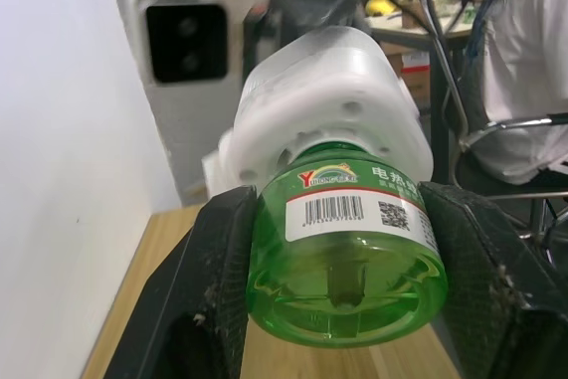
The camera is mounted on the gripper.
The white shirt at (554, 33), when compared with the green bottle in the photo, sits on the right.
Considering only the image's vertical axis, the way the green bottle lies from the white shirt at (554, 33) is down.
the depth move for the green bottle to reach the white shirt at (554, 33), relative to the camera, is farther
